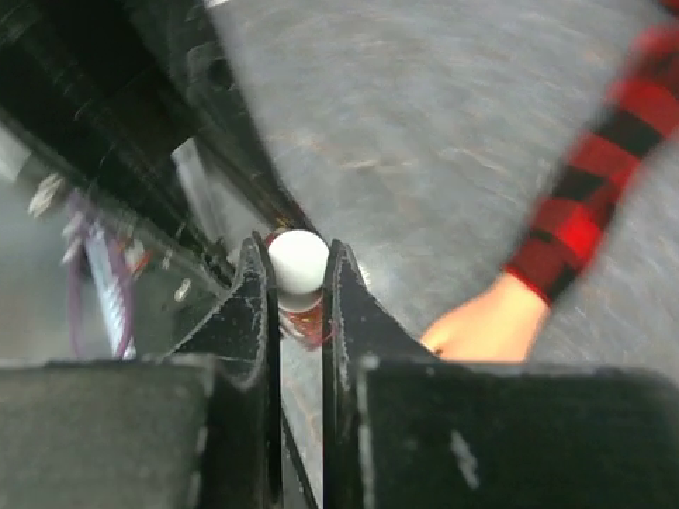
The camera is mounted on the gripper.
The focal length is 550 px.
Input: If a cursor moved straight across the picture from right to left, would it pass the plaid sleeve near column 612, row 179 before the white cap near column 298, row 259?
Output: yes
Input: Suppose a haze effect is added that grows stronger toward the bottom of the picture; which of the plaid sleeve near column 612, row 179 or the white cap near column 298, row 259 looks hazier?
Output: the white cap
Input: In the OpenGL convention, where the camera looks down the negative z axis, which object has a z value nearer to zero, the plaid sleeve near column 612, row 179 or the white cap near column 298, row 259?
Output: the white cap
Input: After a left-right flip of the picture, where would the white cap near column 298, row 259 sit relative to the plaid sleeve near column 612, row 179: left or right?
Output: right
